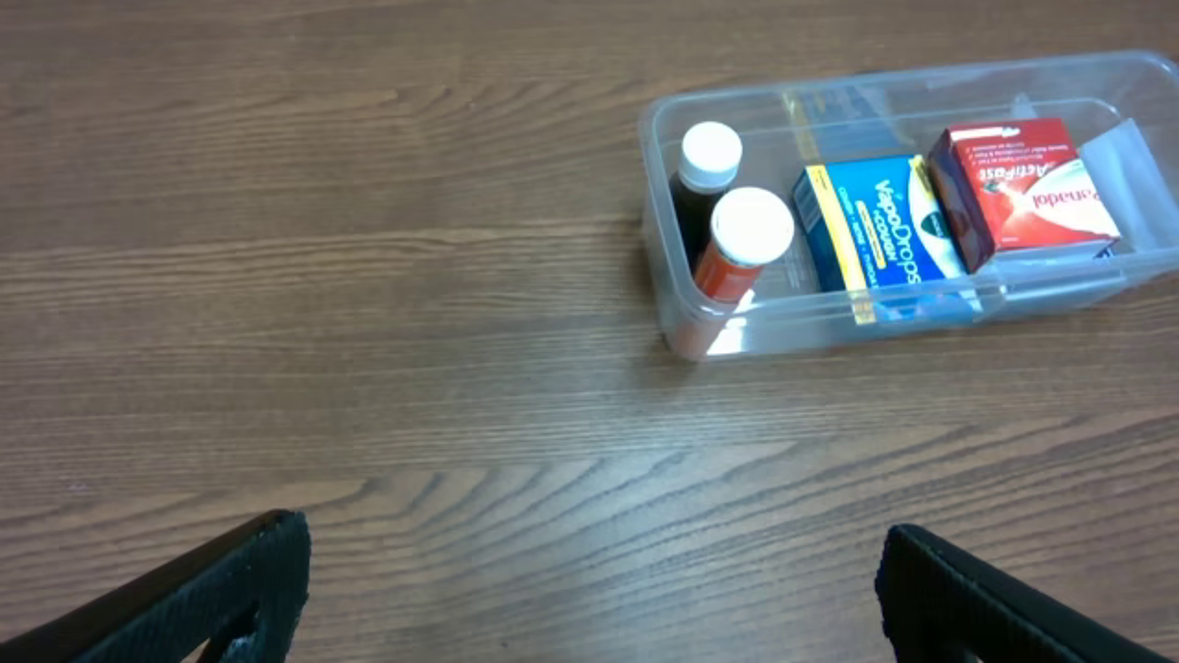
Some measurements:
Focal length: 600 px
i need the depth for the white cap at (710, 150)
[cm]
29.0
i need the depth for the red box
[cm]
33.8
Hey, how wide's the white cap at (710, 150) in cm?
2.7
